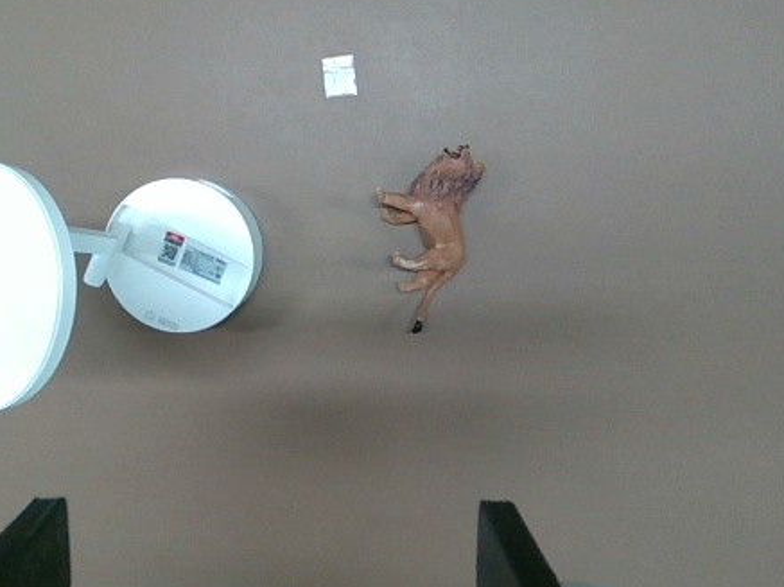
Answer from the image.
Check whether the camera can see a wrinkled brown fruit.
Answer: No
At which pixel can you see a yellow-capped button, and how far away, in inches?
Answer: I'd need a view that shows the yellow-capped button, and this one doesn't.
